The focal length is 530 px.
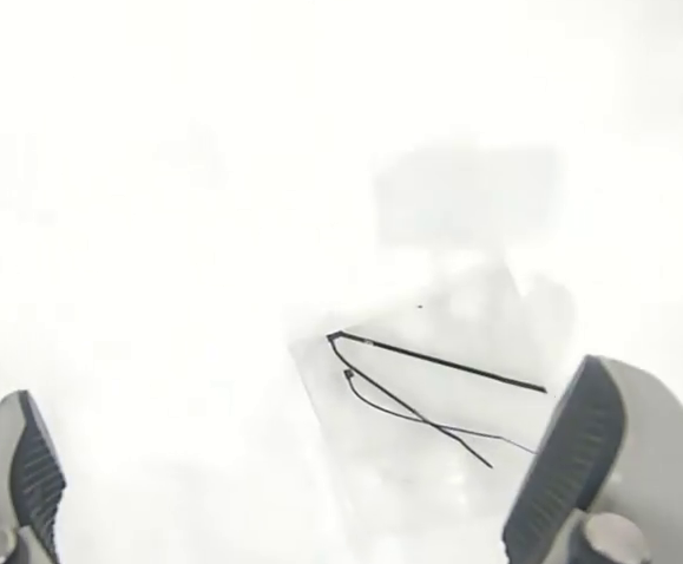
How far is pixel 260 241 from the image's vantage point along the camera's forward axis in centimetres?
26.1

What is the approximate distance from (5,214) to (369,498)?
0.904 feet

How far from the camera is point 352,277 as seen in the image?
248 millimetres

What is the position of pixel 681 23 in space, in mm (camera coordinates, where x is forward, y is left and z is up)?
(203, -111, 83)

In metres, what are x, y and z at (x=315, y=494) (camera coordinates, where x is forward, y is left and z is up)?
(0.267, 0.015, -0.115)

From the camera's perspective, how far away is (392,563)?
0.26m

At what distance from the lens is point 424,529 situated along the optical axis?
0.25m

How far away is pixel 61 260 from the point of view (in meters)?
0.30

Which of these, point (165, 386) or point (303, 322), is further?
point (165, 386)

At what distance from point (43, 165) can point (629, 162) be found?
11.46 inches

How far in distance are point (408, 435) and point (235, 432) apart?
0.10 meters

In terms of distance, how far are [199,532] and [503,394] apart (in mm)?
198

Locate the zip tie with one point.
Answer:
(440,362)

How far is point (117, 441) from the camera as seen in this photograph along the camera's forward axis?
1.011ft

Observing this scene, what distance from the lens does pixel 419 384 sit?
243mm

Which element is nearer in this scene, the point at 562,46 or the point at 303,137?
the point at 562,46

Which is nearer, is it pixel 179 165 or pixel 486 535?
pixel 486 535

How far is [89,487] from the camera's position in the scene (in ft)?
1.05
